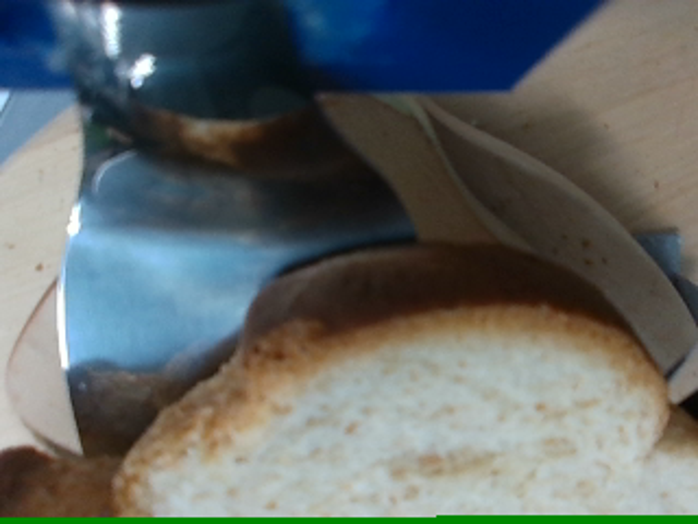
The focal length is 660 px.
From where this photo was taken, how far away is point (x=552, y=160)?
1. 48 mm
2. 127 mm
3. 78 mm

2

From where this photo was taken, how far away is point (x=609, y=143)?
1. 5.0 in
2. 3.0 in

1

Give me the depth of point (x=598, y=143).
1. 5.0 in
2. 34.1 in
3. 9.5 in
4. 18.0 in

1

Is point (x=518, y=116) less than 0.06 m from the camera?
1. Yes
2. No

2

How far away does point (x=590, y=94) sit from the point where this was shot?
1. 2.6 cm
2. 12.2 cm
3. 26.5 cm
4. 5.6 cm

2

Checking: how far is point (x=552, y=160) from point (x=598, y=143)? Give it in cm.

0.9 cm

